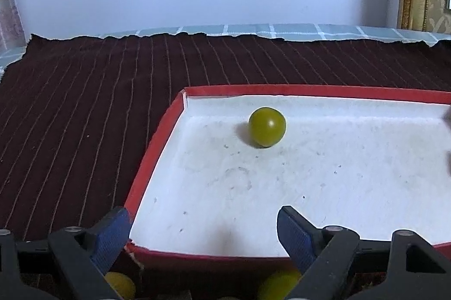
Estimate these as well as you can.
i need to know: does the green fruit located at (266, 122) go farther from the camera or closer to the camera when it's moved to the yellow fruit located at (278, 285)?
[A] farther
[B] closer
[B]
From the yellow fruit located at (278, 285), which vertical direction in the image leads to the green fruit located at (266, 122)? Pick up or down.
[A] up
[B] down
[A]
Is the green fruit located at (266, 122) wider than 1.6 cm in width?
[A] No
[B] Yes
[B]
